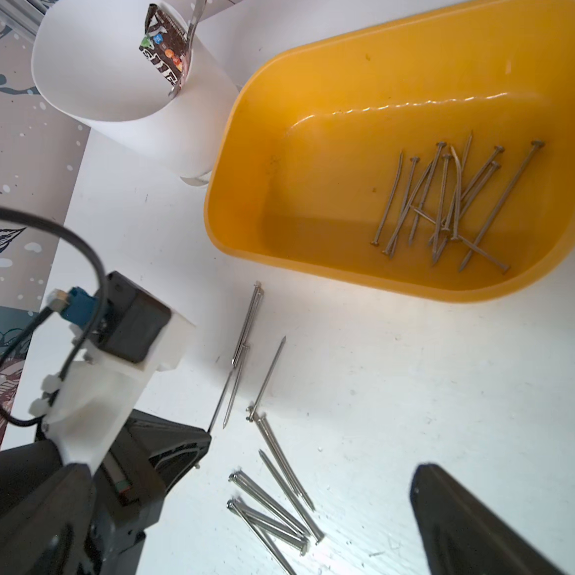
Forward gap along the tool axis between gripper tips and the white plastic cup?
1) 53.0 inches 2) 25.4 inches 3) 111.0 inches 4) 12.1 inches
4
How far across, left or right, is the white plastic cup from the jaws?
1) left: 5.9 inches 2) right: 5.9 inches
1
